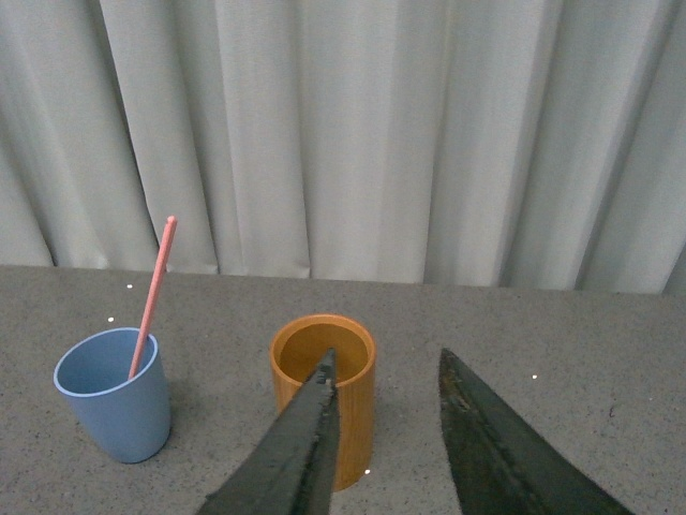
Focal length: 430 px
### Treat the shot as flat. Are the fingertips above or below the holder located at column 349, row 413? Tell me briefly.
The fingertips appear above the holder located at column 349, row 413 in the shot.

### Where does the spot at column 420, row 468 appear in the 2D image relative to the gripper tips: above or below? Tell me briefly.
The spot at column 420, row 468 appears below the gripper tips in the 2D image.

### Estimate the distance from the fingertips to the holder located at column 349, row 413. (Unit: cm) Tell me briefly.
23.4 cm, roughly.

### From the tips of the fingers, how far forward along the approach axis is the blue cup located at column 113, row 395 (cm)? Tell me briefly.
About 15.9 cm.

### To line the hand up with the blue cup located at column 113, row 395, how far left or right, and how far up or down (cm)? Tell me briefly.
Translate 18.9 cm to the left and 18.7 cm down.

